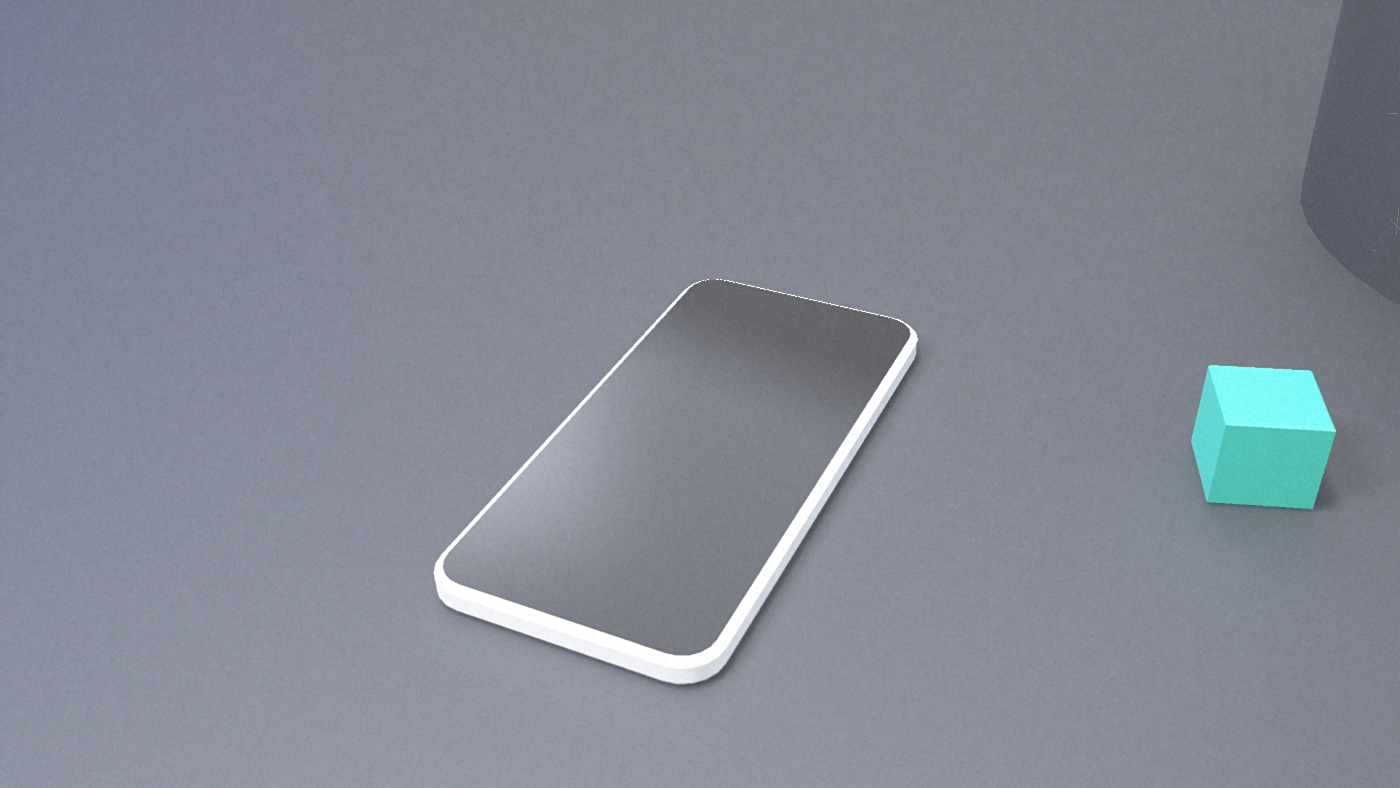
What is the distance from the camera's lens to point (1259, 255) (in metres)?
0.478

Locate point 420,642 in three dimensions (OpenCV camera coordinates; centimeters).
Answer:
(-6.6, 5.9, 33.5)

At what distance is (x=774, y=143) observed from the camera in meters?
0.555

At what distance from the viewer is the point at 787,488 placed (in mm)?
367

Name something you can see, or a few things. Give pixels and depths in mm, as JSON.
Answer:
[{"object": "cube", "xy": [1262, 437], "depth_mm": 358}]

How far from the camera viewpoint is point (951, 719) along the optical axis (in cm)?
31.4

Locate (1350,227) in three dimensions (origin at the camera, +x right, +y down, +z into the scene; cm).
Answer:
(21.2, -5.4, 46.4)

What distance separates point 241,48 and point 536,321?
282 mm

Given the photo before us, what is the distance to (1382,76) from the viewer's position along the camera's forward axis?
0.437m

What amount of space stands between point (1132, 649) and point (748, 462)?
0.107 meters

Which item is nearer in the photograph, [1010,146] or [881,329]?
[881,329]

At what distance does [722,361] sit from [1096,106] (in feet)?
0.816

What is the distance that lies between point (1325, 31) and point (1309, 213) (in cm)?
19.2

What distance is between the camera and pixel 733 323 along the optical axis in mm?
433

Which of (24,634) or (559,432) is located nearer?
(24,634)

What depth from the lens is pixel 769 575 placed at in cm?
34.3

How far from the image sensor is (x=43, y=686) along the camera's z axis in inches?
12.82

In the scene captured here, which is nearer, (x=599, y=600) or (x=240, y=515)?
(x=599, y=600)
